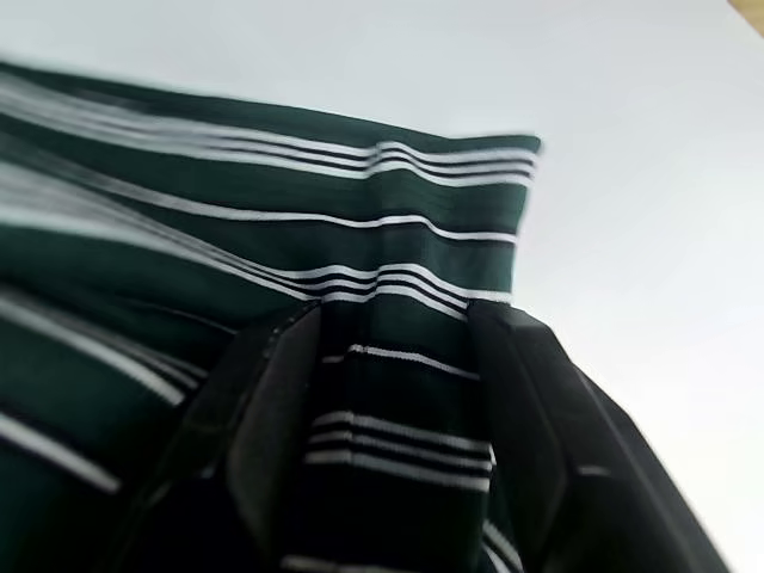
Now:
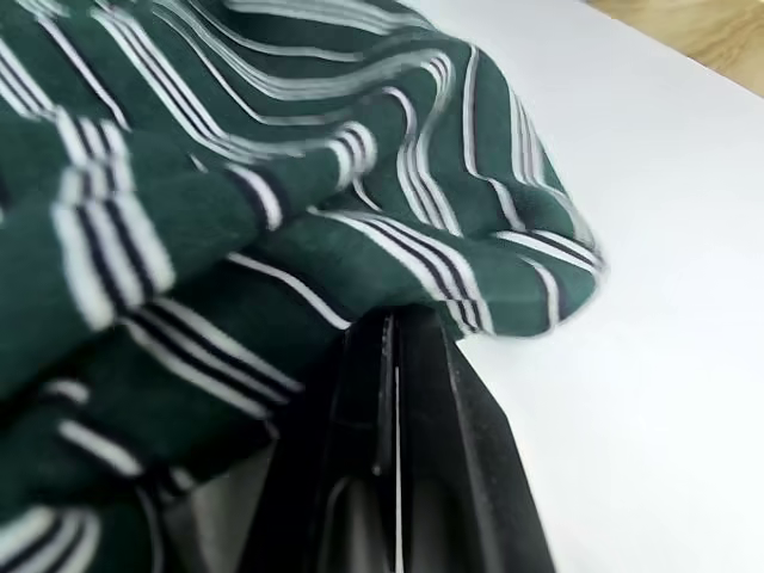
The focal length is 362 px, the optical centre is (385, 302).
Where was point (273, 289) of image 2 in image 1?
moved
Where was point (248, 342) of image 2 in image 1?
moved
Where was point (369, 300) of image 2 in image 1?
moved
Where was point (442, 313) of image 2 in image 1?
moved
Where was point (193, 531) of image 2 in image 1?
out of view
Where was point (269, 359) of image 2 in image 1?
moved
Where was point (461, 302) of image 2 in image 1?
moved
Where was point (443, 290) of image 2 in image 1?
moved
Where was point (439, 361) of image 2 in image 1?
on the gripper
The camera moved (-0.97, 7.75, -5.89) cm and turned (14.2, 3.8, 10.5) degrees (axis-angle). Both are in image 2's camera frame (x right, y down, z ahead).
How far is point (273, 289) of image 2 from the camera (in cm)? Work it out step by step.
Same point in image 1: it moved, so can't triangulate
Depth ≈ 8.0 cm
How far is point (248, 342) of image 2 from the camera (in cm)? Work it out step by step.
Same point in image 1: it moved, so can't triangulate
Depth ≈ 7.7 cm
